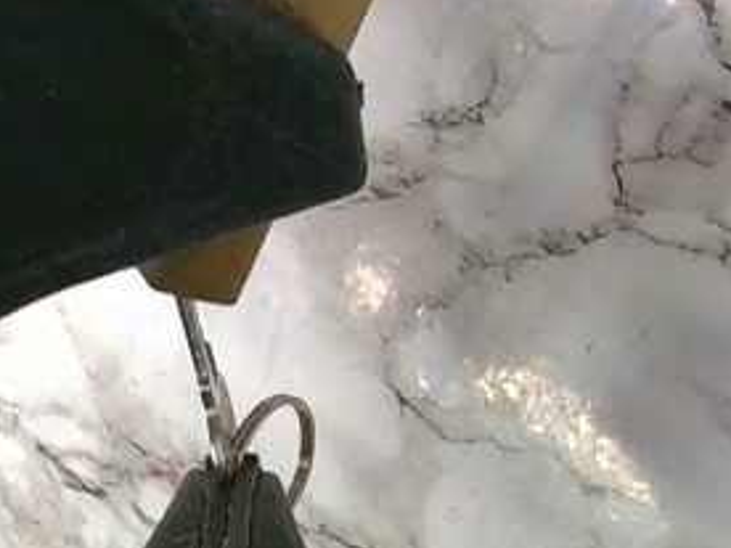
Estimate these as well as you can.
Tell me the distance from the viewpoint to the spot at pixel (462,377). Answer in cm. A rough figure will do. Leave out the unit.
22
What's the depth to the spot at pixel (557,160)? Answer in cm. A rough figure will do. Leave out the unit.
20
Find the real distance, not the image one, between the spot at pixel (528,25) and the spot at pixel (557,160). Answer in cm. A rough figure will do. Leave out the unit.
3
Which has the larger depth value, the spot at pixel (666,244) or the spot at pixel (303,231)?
spot at pixel (303,231)
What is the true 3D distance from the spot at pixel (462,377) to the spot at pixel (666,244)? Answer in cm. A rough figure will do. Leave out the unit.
5
